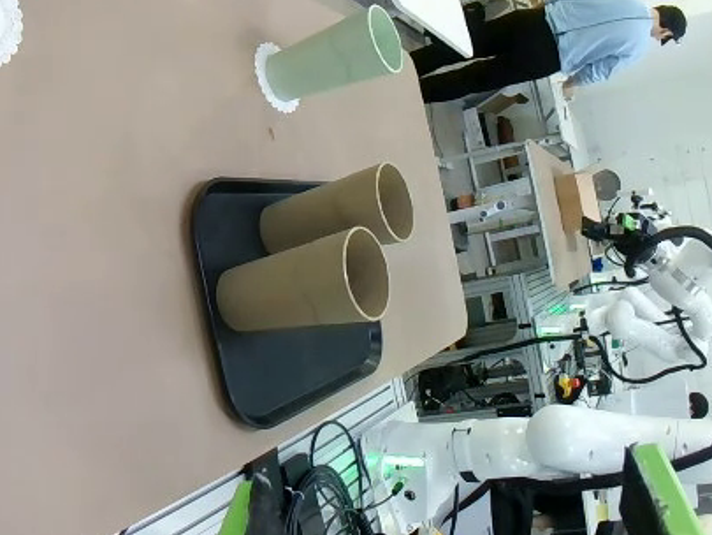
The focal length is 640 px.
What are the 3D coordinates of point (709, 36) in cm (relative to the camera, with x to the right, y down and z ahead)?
(239.2, -161.8, 368.0)

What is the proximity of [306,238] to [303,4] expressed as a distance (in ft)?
1.379

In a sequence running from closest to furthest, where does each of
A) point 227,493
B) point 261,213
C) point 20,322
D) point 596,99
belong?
1. point 20,322
2. point 261,213
3. point 227,493
4. point 596,99

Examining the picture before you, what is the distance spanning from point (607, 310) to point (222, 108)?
2137 mm

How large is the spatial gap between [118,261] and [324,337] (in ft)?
1.060

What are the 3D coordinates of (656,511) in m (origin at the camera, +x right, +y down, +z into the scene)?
(0.055, 0.045, 0.102)

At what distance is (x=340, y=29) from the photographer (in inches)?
28.17

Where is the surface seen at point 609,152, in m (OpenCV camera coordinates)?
(2.102, -0.978, 4.949)

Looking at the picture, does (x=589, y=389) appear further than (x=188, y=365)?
Yes

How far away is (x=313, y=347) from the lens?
76.4 centimetres

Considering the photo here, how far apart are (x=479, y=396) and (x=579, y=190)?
102.2 centimetres

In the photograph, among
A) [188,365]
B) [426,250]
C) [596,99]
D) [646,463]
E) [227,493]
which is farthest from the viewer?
[596,99]

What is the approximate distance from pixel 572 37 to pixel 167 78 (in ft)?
8.095

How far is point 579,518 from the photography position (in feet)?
8.665

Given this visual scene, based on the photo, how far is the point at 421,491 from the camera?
3.647 feet

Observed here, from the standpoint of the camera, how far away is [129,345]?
1.708ft

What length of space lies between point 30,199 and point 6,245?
0.148ft

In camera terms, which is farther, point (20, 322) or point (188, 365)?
point (188, 365)

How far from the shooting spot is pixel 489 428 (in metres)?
1.076

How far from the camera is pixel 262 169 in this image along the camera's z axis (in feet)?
2.433

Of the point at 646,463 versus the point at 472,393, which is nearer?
the point at 646,463

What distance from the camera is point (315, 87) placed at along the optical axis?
2.526ft

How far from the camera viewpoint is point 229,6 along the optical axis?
2.390 feet
